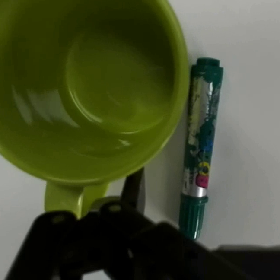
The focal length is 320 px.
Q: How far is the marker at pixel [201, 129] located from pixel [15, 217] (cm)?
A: Around 15.3 cm, point to point.
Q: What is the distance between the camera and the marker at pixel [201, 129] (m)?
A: I'd estimate 0.193 m.
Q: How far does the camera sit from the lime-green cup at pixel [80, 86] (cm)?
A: It's 20.9 cm away.
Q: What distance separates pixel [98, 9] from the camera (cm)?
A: Somewhere near 18.5 cm.
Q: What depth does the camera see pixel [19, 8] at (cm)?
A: That's 16.1 cm.
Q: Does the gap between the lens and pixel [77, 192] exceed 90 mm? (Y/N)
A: Y
